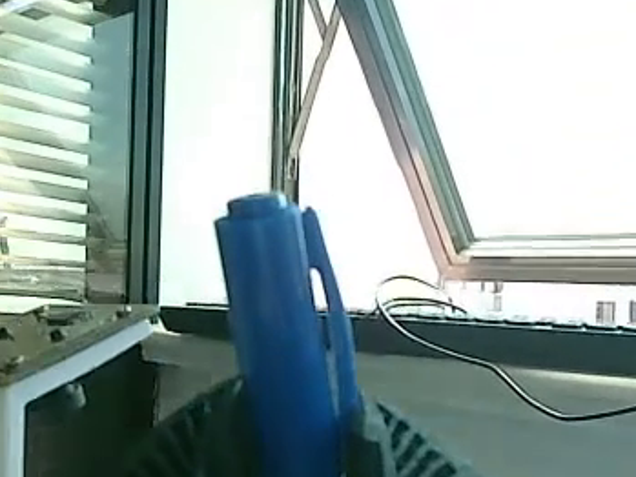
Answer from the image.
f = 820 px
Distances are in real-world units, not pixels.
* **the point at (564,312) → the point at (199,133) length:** 0.481 m
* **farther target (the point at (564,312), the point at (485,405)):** the point at (564,312)
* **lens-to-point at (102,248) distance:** 0.796 m
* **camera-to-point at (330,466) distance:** 0.123 m
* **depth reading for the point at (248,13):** 0.914 m
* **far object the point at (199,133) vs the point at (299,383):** the point at (199,133)
